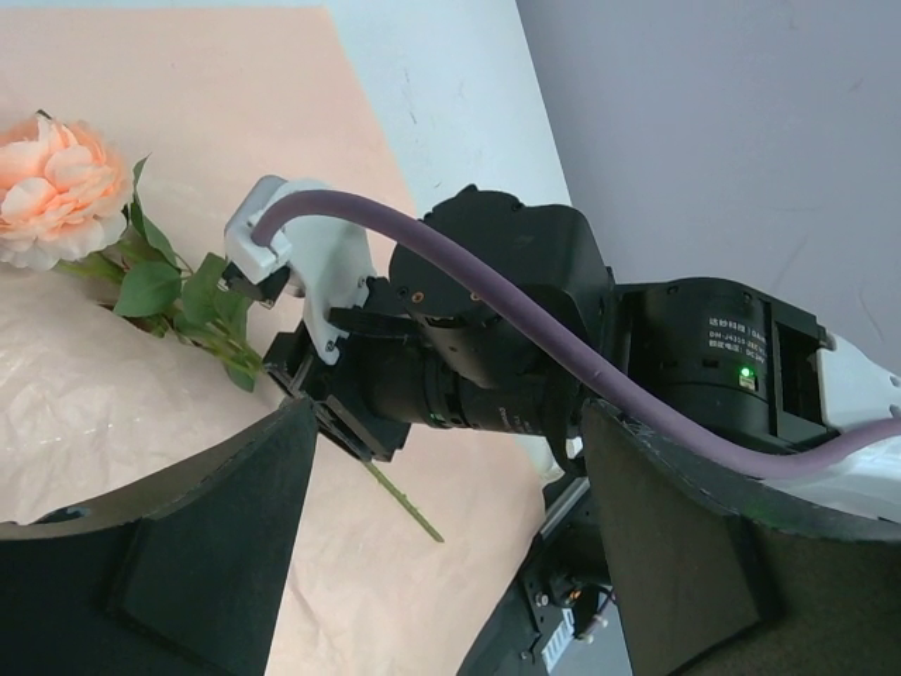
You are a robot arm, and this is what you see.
Q1. Of the two sideways gaps around the paper at column 232, row 97, is the gap to the left border the smaller one?
A. yes
B. no
A1. A

Q2. Which edge of the image, right or left, is the green stem at column 392, row 489 closer to than the gripper is?
A. right
B. left
A2. B

